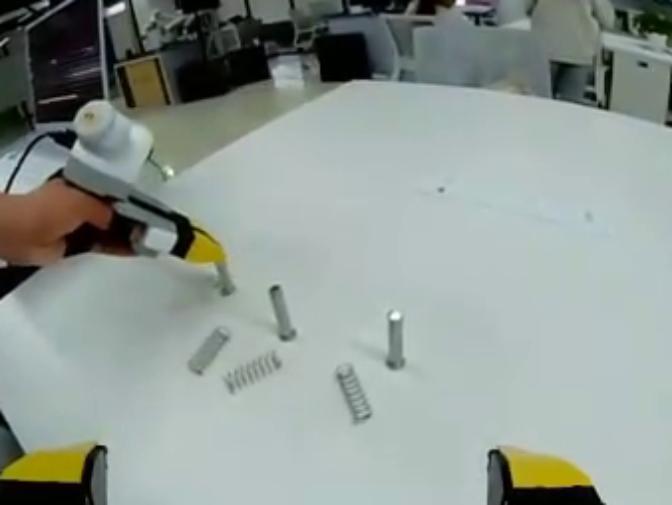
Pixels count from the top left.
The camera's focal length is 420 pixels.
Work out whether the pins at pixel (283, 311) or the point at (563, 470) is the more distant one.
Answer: the pins at pixel (283, 311)
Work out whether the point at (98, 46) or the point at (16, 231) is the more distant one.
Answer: the point at (98, 46)
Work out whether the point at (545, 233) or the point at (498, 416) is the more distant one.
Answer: the point at (545, 233)
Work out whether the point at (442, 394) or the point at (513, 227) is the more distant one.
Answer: the point at (513, 227)
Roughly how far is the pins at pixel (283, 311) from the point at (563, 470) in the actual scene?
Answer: 12 inches
